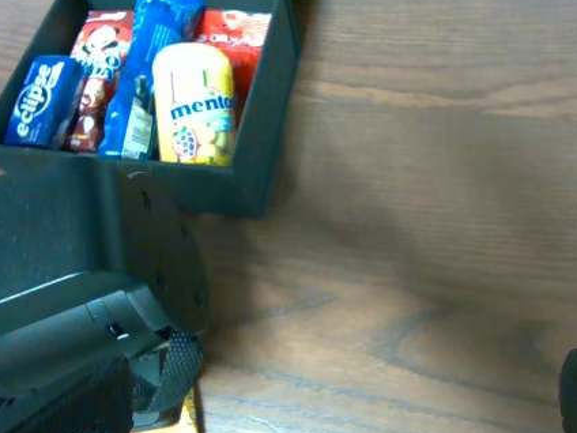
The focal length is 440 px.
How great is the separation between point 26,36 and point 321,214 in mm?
386

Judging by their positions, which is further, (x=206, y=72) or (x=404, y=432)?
(x=206, y=72)

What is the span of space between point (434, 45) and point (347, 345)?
0.294 metres

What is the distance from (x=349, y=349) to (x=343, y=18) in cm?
32.6

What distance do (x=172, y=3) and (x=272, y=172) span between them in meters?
0.165

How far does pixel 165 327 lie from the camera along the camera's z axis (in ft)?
0.452

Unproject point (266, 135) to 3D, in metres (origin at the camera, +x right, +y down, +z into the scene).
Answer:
(-0.017, -0.065, 0.360)

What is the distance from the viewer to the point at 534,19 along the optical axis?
409 mm

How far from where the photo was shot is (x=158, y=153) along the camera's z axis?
353 mm

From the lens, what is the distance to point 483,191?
1.123 ft

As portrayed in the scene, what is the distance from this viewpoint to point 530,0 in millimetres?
419

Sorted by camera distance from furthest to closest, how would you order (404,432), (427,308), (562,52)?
1. (562,52)
2. (427,308)
3. (404,432)

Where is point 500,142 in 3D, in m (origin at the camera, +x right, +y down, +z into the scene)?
(0.180, -0.063, 0.358)

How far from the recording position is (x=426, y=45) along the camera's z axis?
0.416m

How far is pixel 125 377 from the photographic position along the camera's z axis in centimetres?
10.0

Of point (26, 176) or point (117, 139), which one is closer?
point (26, 176)

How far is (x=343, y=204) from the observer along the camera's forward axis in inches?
14.11

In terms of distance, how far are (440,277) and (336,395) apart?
0.114 metres

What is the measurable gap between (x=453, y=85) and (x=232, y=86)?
0.203 meters

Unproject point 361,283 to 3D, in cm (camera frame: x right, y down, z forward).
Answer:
(5.5, 5.1, 32.8)

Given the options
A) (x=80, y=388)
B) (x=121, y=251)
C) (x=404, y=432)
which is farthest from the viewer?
(x=404, y=432)

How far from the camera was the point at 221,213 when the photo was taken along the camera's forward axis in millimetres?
369
